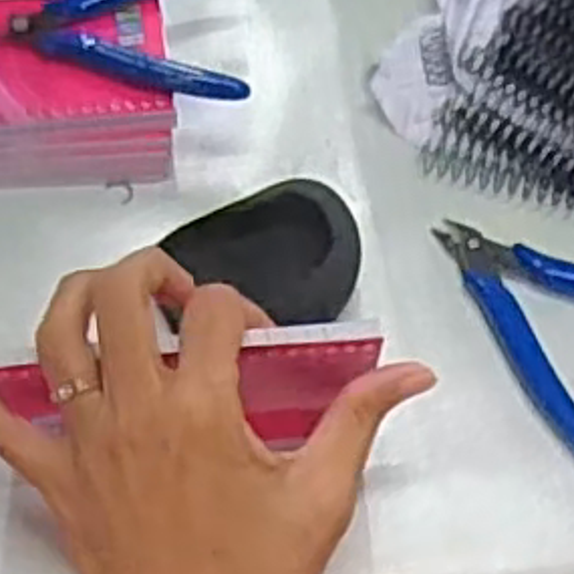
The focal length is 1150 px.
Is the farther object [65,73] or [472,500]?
[65,73]

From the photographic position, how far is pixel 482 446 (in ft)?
1.464

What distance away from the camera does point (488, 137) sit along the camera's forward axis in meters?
0.517

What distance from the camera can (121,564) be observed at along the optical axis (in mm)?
341

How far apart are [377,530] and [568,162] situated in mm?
192

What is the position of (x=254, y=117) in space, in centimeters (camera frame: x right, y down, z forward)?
(-1.5, -7.8, 52.7)

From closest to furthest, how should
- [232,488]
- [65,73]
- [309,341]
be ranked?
[232,488]
[309,341]
[65,73]

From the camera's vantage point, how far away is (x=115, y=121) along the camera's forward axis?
1.585 feet

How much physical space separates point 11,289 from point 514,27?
0.865 ft

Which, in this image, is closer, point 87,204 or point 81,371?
point 81,371

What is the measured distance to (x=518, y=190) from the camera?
1.662 ft

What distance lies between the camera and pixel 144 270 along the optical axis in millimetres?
365

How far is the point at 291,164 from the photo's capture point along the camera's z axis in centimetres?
51.5

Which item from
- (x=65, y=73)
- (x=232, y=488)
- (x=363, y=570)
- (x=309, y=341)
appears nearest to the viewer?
(x=232, y=488)

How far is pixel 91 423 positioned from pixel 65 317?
36 mm

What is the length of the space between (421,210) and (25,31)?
0.625ft

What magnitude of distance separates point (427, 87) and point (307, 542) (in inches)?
9.97

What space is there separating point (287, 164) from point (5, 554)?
0.211 m

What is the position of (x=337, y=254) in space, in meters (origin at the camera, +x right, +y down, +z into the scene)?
(0.020, -0.013, 0.466)

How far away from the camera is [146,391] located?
35.0cm

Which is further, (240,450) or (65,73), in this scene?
(65,73)

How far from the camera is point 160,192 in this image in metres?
0.501

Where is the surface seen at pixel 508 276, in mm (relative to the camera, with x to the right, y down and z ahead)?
(91, -4, 483)
